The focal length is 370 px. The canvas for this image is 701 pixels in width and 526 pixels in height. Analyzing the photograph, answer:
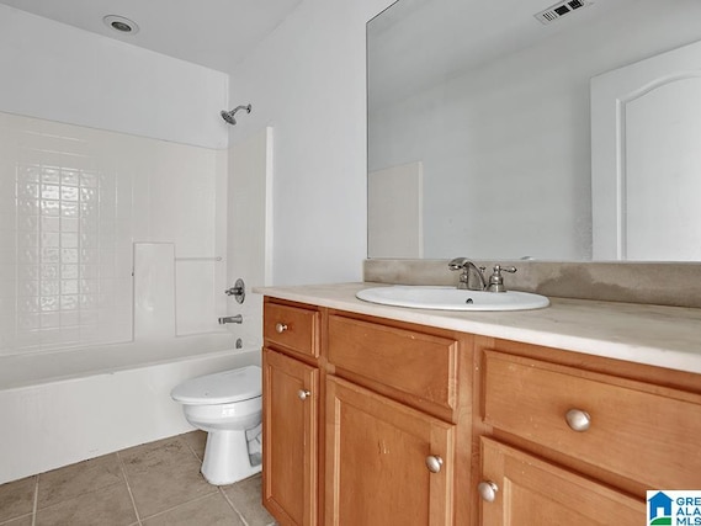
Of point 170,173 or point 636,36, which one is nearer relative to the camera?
point 636,36

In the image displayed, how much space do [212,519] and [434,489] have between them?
1113 millimetres

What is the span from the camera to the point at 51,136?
2258mm

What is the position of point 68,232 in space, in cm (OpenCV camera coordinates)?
(-176, -19, 231)

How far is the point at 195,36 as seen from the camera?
2.37 m

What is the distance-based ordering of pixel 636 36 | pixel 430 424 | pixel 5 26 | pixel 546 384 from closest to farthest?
pixel 546 384, pixel 430 424, pixel 636 36, pixel 5 26

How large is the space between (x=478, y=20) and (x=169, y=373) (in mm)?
2177

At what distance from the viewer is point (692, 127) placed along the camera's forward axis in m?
0.87

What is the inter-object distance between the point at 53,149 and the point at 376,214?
211 cm

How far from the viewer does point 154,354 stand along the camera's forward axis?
8.40ft

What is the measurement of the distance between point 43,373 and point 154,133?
168cm

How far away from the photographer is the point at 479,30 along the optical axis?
1308 mm

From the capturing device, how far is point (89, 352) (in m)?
2.34

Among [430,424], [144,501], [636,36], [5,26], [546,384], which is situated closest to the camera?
[546,384]

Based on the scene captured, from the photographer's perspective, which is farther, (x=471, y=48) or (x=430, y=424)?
(x=471, y=48)

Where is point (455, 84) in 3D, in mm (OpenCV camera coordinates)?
(387, -661, 1389)

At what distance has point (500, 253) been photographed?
4.04 ft

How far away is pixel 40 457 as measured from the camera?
171cm

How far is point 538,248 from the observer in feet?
3.73

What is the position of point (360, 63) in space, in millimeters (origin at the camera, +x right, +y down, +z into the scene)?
(44, -903, 1690)

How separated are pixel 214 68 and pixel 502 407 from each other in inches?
119

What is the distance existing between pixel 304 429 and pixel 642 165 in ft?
3.79

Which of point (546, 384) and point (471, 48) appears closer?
point (546, 384)
